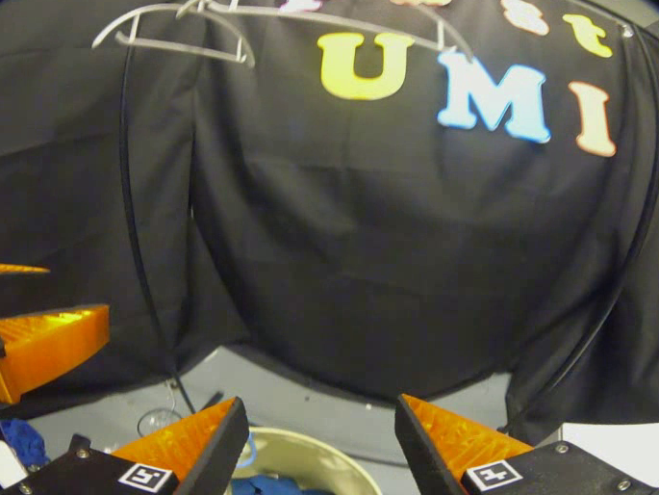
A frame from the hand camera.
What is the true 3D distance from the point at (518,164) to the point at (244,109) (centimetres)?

That's roughly 87.9 centimetres.

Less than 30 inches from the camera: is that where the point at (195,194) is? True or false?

False

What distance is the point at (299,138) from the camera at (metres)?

Looks like 0.894 metres.

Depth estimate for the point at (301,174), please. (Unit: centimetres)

Maybe 91.3 centimetres.

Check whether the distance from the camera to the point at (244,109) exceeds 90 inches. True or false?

False

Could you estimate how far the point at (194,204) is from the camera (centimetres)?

Roughly 106.5 centimetres from the viewpoint.

